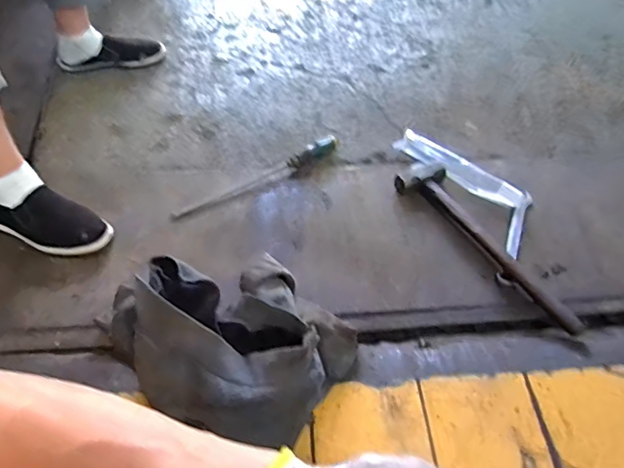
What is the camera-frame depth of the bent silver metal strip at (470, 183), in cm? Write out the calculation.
Edges: (407, 128), (522, 233)
Real size across the line of sight ≈ 31.6 cm
Apparent size = √((522 − 407)² + (233 − 128)²) = 156 px
Focal length ≈ 480 px
Depth = focal length × real size / apparent size = 480 × 31.6 / 156 = 97.2 cm
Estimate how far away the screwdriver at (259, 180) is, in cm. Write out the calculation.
Edges: (174, 220), (336, 138)
Real size across the line of sight ≈ 36.9 cm
Apparent size = √((336 − 174)² + (220 − 138)²) = 182 px
Depth = focal length × real size / apparent size = 480 × 36.9 / 182 = 97.3 cm
